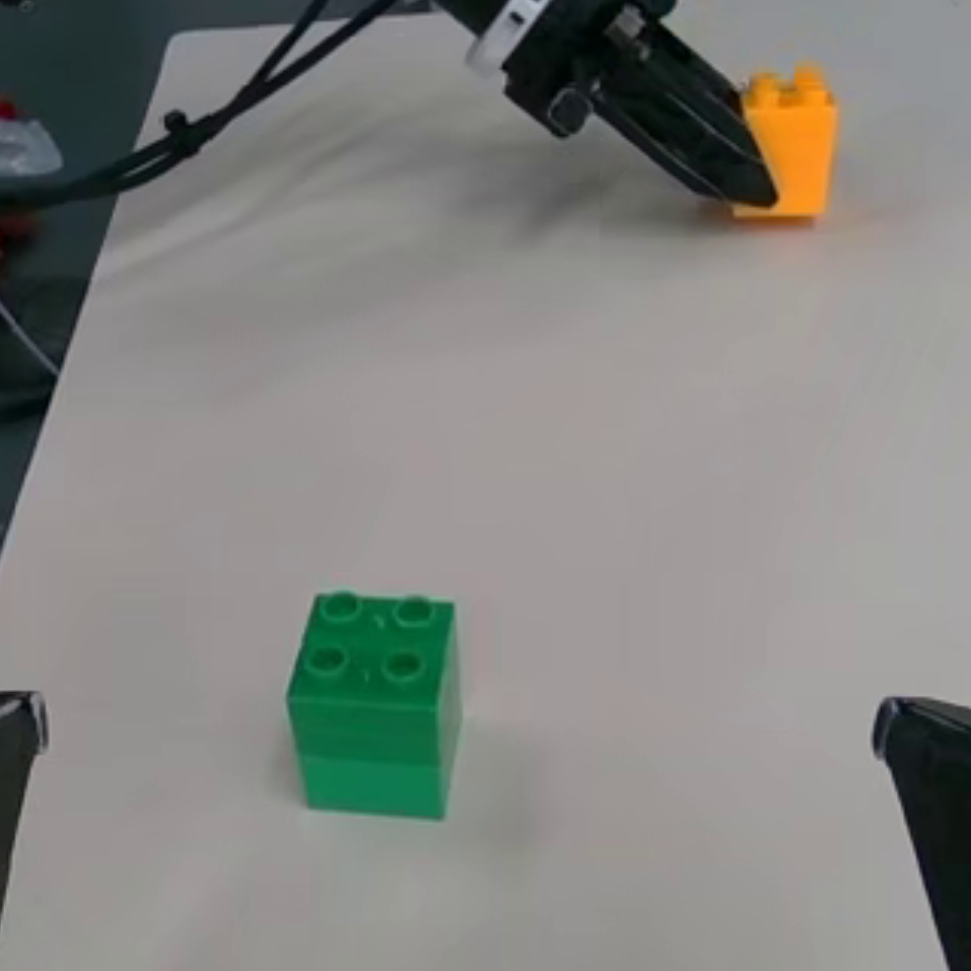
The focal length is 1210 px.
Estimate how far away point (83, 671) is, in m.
0.302
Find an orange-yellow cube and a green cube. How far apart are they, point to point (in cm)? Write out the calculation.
Orange-yellow cube: at (792, 141), depth ≈ 42.1 cm
Green cube: at (378, 695), depth ≈ 24.1 cm
Difference across the image ≈ 23.4 cm
Depth difference = 42.1 - 24.1 = 18.0 cm
Straight-line distance = √(difference across the image² + depth difference²) = √(23.4² + 18.0²) = 29.5 cm
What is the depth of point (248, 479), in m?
0.359
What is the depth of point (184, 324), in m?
0.427
